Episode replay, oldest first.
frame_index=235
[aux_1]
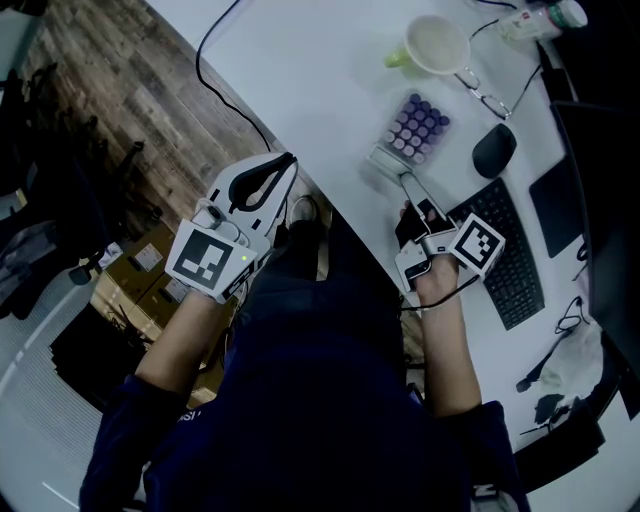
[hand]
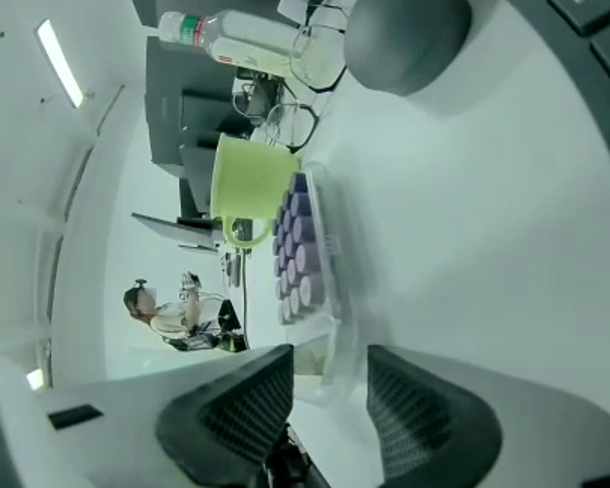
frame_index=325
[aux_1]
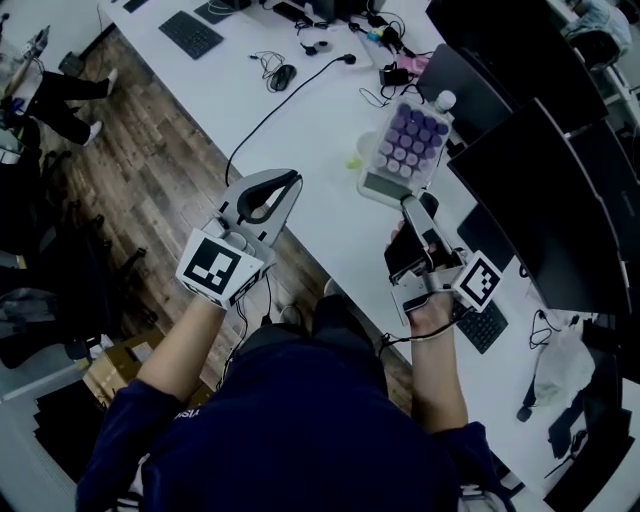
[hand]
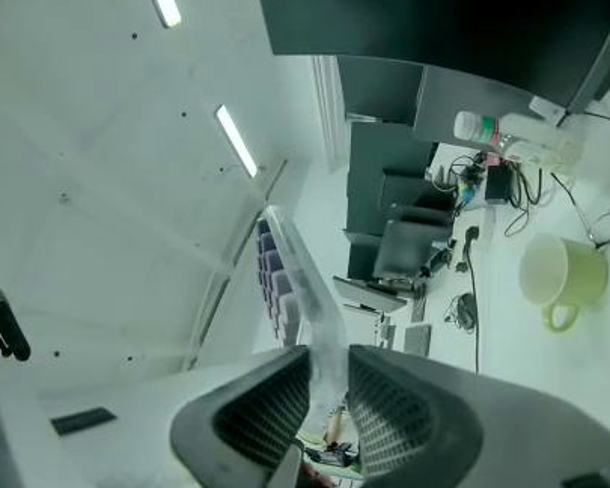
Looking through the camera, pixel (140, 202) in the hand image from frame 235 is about 107 inches away.
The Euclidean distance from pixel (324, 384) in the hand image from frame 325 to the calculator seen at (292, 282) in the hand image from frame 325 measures 2 inches.
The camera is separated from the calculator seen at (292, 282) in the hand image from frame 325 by 5 inches.
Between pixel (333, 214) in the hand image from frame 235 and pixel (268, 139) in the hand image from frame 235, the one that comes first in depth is pixel (333, 214) in the hand image from frame 235.
